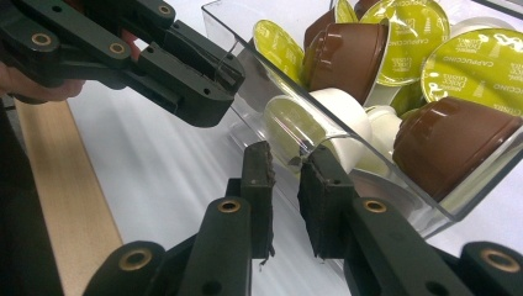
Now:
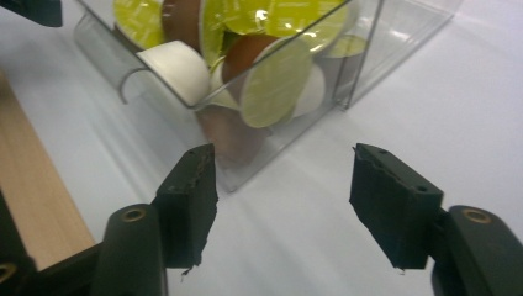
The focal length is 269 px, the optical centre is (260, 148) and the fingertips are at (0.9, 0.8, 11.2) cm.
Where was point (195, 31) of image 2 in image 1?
[365, 84]
